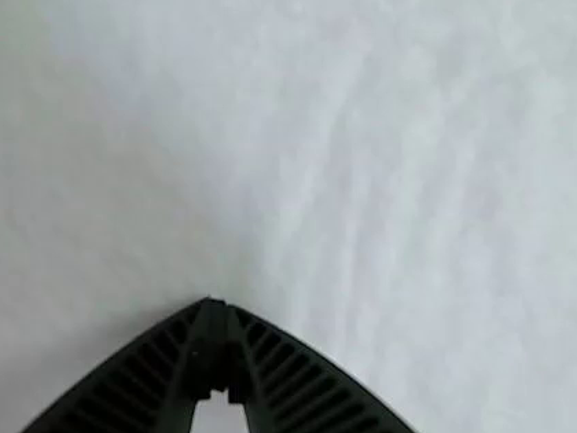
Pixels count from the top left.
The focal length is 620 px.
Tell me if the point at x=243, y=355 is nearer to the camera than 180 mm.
Yes.
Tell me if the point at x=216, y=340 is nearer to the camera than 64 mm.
No.
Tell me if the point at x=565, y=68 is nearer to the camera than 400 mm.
Yes.
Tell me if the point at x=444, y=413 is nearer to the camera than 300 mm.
Yes.
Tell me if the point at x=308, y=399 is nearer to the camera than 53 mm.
No.
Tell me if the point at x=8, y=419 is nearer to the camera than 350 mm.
Yes.
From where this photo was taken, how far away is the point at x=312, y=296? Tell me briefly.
152 mm or so.
